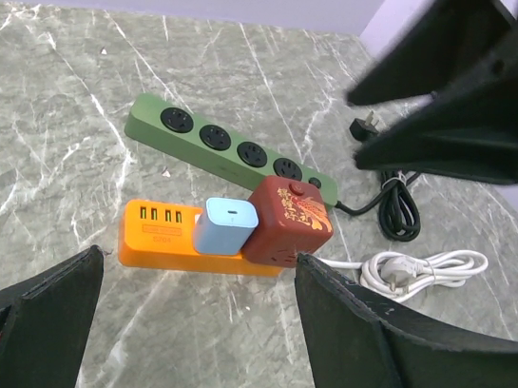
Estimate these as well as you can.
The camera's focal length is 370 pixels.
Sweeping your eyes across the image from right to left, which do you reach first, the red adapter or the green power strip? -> the red adapter
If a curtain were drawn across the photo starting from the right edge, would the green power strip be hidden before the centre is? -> no
